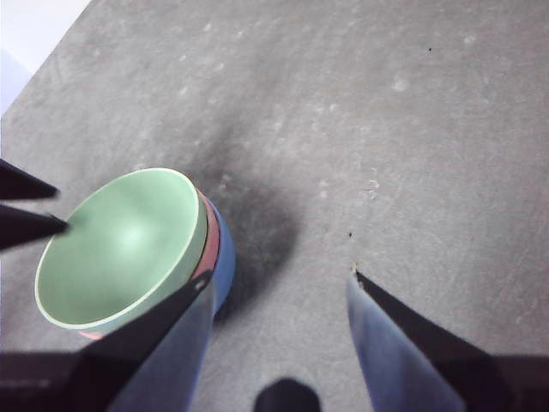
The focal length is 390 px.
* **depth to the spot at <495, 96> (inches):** 14.8
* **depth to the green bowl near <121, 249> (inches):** 14.8
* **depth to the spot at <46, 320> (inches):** 18.1
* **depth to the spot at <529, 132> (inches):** 13.6
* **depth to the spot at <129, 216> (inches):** 14.8
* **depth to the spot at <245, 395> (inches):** 13.0
